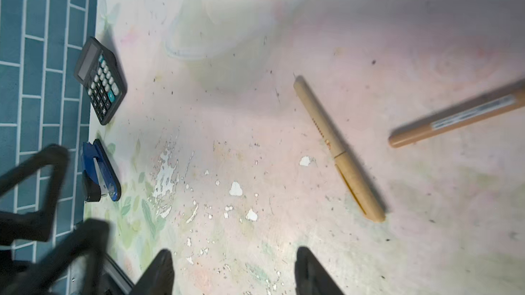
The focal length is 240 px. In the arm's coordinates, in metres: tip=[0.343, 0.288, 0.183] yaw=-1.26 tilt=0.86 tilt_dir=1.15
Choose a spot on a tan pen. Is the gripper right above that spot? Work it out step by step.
Tan pen: at (344, 162)
Going straight down, the gripper lands at: (347, 191)
Offset right in the image ≈ -0.001 m
Offset up in the image ≈ 0.024 m
Image right, in the arm's axes = (cos(yaw), sin(yaw)) = (cos(-1.26), sin(-1.26)) = (0.306, -0.952)
Image up, in the arm's axes = (-sin(yaw), cos(yaw)) = (0.952, 0.306)
Move = offset right × image right + offset up × image up = -0.001 × (0.306, -0.952) + 0.024 × (0.952, 0.306) = (0.023, 0.008) m
Goal = tip + move = (0.343, 0.288) + (0.023, 0.008) = (0.366, 0.296) m
Distance to move = √(0.023² + 0.008²) = 0.024 m
Lined up (within 0.02 m)? 0.024 ≥ 0.02, so no
